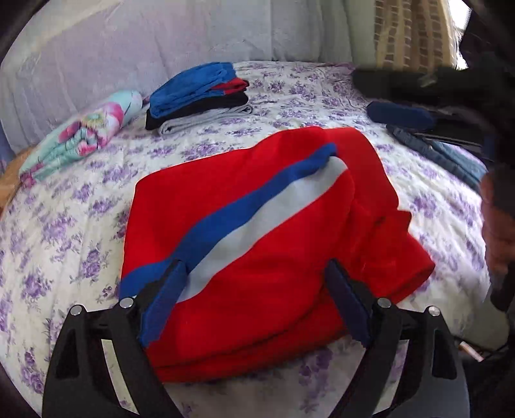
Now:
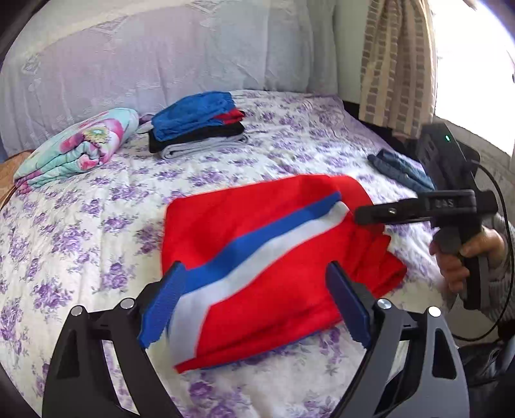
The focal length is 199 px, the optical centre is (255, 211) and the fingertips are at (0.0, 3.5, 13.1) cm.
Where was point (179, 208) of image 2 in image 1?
[146, 185]
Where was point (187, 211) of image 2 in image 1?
[154, 187]
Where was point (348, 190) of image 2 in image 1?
[348, 143]
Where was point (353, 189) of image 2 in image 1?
[357, 144]
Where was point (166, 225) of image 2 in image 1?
[132, 206]
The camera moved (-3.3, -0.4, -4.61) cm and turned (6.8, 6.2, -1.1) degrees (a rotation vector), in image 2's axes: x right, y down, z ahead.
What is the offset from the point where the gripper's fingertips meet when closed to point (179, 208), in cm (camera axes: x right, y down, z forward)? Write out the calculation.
In image 1: (146, 185)
Lens distortion: too large to triangulate
Depth ≈ 19.7 cm
Right of the camera ≈ -8.0 cm
Down from the camera ≈ -0.3 cm
Offset = (right, down, depth) - fingertips = (-8.0, -0.3, 19.7) - (0.0, 3.5, 13.1) = (-8.0, -3.8, 6.6) cm
Between the fingers? no
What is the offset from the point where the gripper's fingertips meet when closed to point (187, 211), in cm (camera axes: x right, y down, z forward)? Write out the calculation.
In image 1: (154, 187)
Lens distortion: too large to triangulate
Depth ≈ 19.3 cm
Right of the camera ≈ -6.9 cm
Down from the camera ≈ 0.0 cm
Offset = (right, down, depth) - fingertips = (-6.9, 0.0, 19.3) - (0.0, 3.5, 13.1) = (-6.9, -3.5, 6.2) cm
Between the fingers? no
